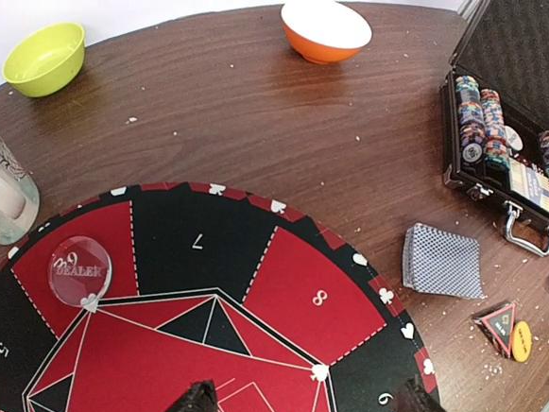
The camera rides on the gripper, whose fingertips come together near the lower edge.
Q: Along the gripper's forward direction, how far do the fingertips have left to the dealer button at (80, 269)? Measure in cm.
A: 12.7 cm
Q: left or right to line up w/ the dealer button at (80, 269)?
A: left
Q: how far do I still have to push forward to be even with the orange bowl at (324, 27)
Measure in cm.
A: 39.6 cm
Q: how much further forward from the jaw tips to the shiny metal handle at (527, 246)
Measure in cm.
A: 25.2 cm
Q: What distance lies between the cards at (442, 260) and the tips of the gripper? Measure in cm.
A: 24.2 cm
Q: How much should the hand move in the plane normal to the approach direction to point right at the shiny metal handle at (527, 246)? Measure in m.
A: right 0.291 m, down 0.072 m
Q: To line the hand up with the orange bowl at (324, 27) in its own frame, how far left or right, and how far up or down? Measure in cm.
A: right 2.2 cm, up 18.9 cm
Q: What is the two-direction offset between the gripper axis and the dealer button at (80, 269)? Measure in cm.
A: left 19.3 cm, down 3.4 cm
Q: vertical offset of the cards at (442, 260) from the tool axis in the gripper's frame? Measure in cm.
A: down 5.8 cm
